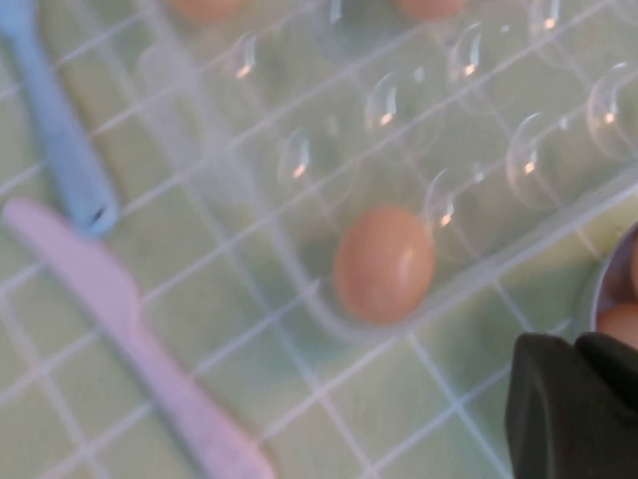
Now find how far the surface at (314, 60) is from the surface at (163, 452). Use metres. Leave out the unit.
0.20
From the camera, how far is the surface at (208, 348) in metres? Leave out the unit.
0.30
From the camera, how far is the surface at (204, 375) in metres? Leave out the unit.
0.30
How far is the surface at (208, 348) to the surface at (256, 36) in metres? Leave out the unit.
0.16
